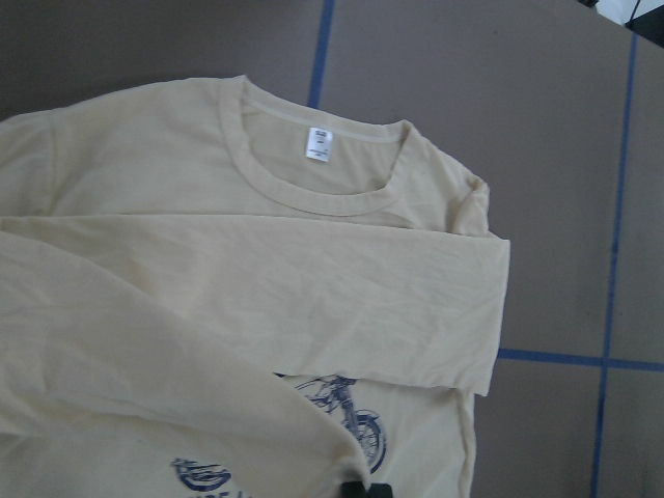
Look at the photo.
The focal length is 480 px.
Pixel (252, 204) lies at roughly 38.2 cm from the camera.
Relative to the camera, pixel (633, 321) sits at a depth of 60.6 cm.
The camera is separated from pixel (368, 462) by 41.2 cm.
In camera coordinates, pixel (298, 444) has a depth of 22.4 cm.
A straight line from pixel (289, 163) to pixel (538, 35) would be 36.6 cm long.
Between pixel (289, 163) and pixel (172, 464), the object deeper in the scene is pixel (289, 163).
